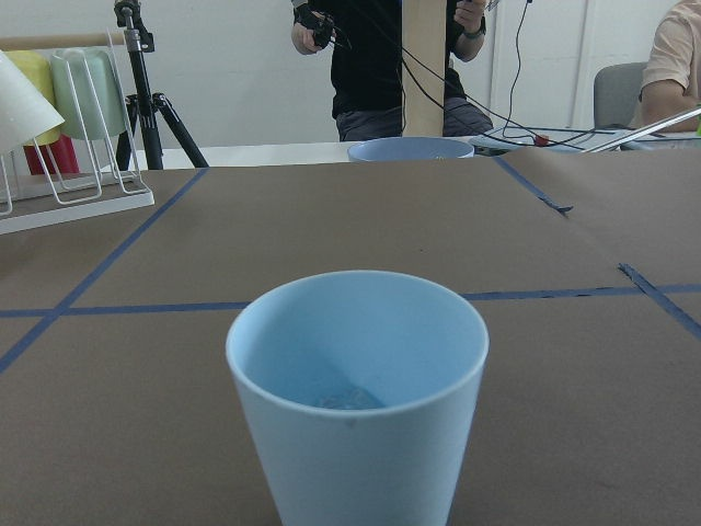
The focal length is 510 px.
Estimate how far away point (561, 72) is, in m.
2.451
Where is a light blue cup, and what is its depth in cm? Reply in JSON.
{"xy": [356, 366], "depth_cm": 19.2}
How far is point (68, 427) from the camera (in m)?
0.241
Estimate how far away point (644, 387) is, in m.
0.251
